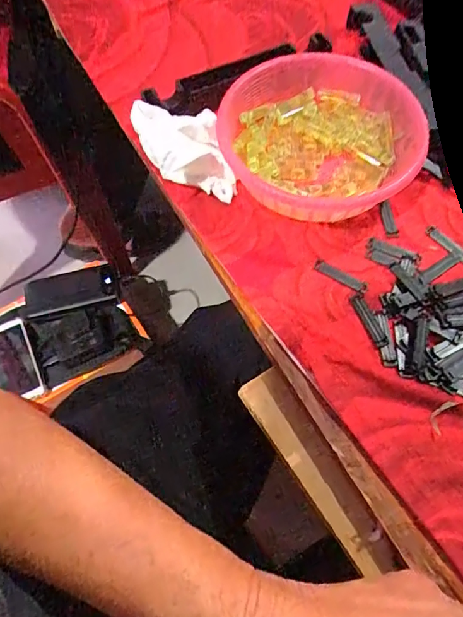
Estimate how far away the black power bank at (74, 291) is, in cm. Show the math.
Opposite edges: (21, 309), (115, 286)
Physical size ≈ 16.3 cm
Size in the image = sqrt((115 - 21)^2 + (309 - 286)^2) = 97 px
Focal length ≈ 450 px
Depth = focal length * physical size / size in the image = 450 * 16.3 / 97 = 75.6 cm
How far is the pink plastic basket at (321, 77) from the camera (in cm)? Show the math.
Opposite edges: (216, 134), (428, 134)
Physical size ≈ 18.9 cm
Size in the image = 428 - 216 = 212 px
Depth = focal length * physical size / size in the image = 450 * 18.9 / 212 = 40.1 cm
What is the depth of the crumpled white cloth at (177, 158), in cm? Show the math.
Opposite edges: (135, 101), (230, 203)
Physical size ≈ 11.9 cm
Size in the image = sqrt((230 - 135)^2 + (203 - 101)^2) = 139 px
Depth = focal length * physical size / size in the image = 450 * 11.9 / 139 = 38.5 cm
